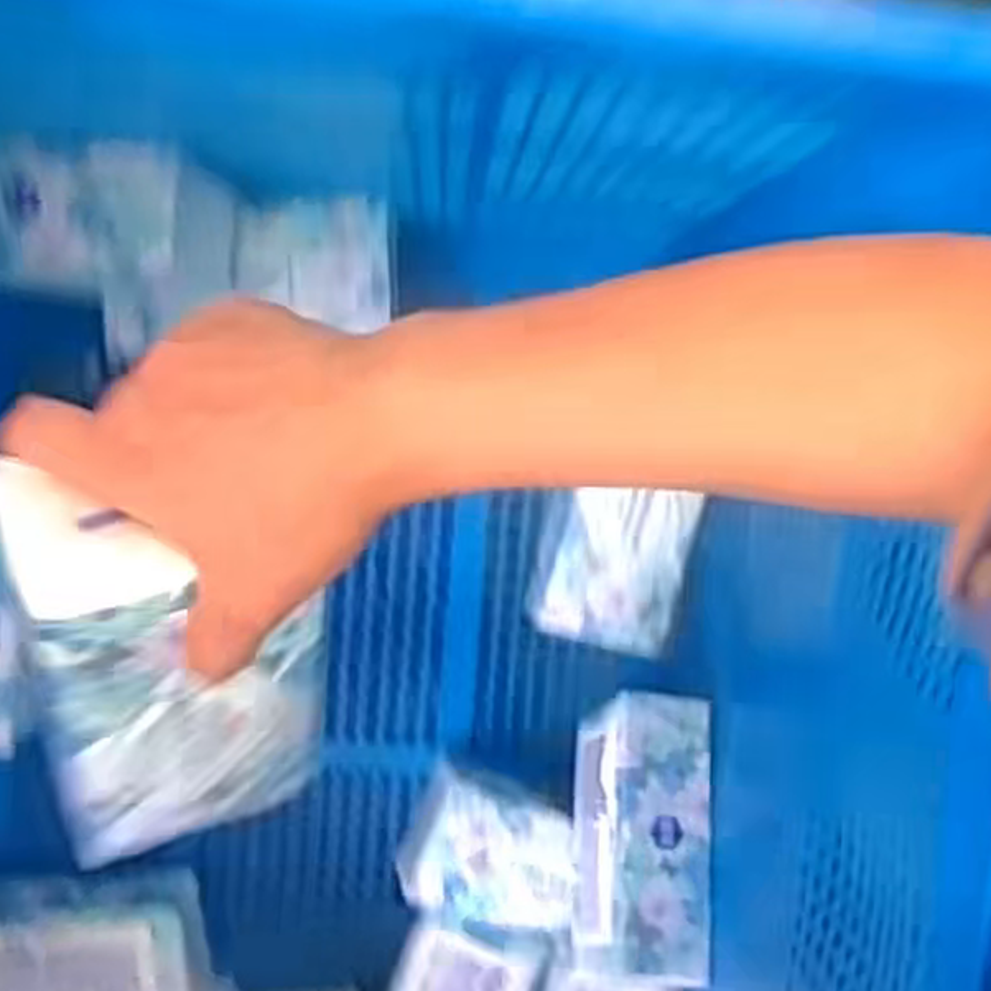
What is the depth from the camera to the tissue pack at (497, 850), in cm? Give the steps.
Edge pixels: (397, 855), (574, 855)
Real size across the line of sight ≈ 12.2 cm
Size in the image = 574 - 397 = 177 px
Focal length ≈ 1250 px
Distance from the camera = focal length · real size / size in the image = 1250 · 12.2 / 177 = 86.2 cm
